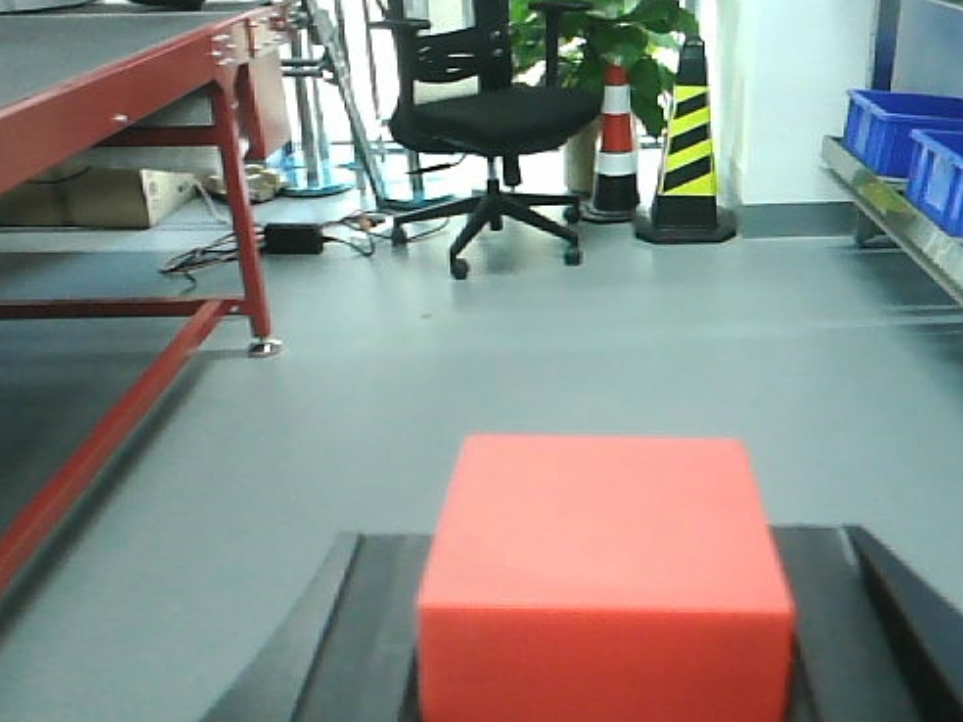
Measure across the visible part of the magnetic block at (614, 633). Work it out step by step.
Real size ≈ 3.2 cm
Opposite edges: (419, 633), (791, 633)
Size in the image = 791 - 419 = 372 px
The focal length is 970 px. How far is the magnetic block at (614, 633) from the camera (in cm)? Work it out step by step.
Depth = focal length * real size / size in the image = 970 * 3.2 / 372 = 8.3 cm
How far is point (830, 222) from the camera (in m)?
3.144
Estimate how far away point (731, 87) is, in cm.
326.7
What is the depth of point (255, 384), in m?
2.321
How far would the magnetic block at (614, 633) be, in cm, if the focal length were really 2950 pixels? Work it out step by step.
Depth = focal length * real size / size in the image = 2950 * 3.2 / 372 = 25.4 cm
